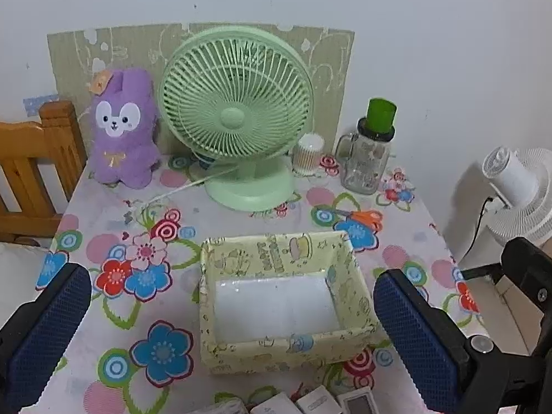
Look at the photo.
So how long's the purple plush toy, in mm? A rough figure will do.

215 mm.

